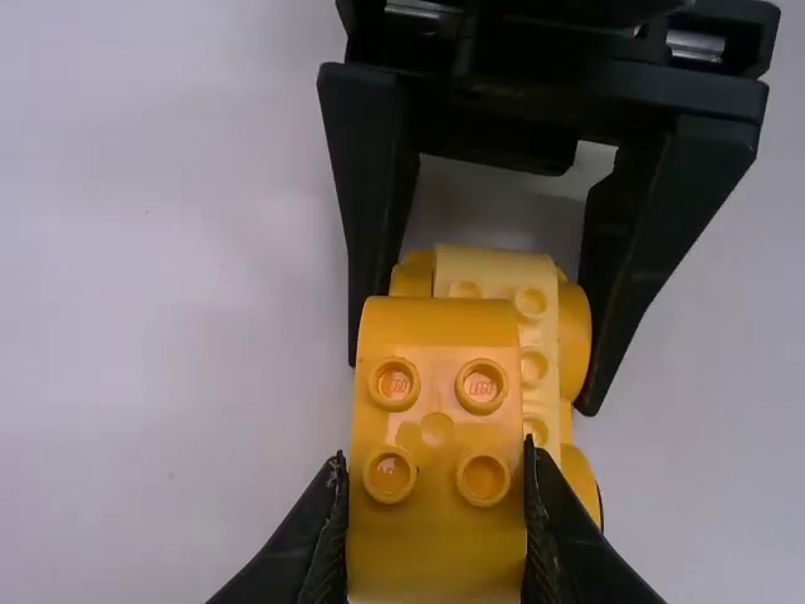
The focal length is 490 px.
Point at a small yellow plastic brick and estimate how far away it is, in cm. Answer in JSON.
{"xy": [443, 458], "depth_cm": 9.0}
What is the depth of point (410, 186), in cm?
16.2
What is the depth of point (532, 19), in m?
0.110
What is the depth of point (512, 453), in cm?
9.1
